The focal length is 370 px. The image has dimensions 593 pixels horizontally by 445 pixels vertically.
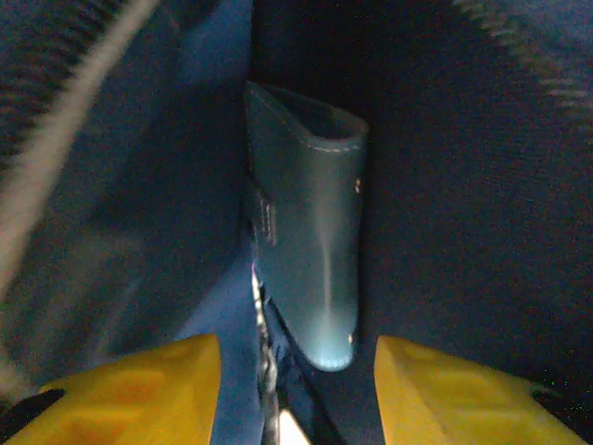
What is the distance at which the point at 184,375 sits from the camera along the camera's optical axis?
0.070m

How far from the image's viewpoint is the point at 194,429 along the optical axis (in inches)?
2.83

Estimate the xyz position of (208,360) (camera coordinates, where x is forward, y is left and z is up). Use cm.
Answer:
(8.1, 1.9, -3.1)

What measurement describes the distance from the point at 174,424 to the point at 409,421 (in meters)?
0.043

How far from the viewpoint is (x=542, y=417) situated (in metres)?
0.057

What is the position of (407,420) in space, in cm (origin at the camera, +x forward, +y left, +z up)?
(7.0, -2.2, -3.8)

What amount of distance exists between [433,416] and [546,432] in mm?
16

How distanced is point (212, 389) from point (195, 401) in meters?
0.015

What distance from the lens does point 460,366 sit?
7.3 centimetres

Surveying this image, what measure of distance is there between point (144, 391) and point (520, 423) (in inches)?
2.57

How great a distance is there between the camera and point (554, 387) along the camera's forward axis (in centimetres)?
7.2

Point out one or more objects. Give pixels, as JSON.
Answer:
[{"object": "slim blue-grey pouch", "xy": [310, 250]}]

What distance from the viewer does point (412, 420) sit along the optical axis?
0.067 m

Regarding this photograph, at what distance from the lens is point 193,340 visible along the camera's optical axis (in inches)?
3.34

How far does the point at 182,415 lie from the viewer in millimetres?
65
